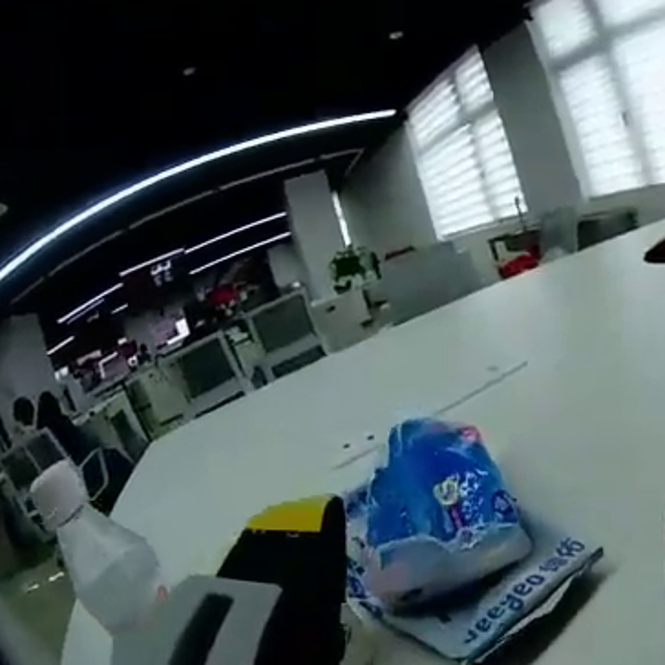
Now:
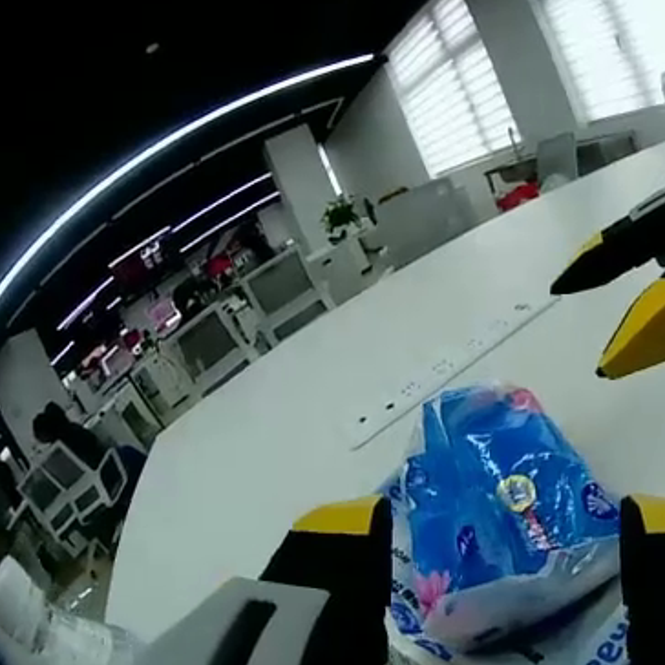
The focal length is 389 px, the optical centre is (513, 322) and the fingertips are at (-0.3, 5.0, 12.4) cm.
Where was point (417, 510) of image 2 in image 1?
[376, 507]
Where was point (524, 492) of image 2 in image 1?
[452, 492]
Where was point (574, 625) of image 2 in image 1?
[479, 600]
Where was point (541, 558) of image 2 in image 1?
[453, 534]
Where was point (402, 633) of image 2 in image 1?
[350, 598]
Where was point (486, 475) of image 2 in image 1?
[428, 480]
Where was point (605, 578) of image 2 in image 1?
[504, 563]
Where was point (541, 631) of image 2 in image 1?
[454, 602]
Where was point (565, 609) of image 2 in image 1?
[472, 584]
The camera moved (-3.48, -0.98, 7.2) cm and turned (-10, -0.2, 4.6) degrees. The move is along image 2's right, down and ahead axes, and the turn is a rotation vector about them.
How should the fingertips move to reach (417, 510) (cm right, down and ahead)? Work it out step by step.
In image 1: (376, 507)
Lens distortion: too large to triangulate
Depth ≈ 18.4 cm
Right of the camera ≈ -5.1 cm
Down from the camera ≈ 10.0 cm
From the fingertips = (right, down, depth) − fingertips = (-5.1, 10.0, 18.4) − (-0.3, 5.0, 12.4) = (-4.8, 5.0, 6.0) cm
Is that point where the fingertips would close? no
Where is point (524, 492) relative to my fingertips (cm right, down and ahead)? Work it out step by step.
In image 1: (452, 492)
Lens distortion: too large to triangulate
Depth ≈ 16.8 cm
Right of the camera ≈ 0.5 cm
Down from the camera ≈ 7.9 cm
From the fingertips = (right, down, depth) − fingertips = (0.5, 7.9, 16.8) − (-0.3, 5.0, 12.4) = (0.8, 2.9, 4.4) cm
Is that point where the fingertips would close? no
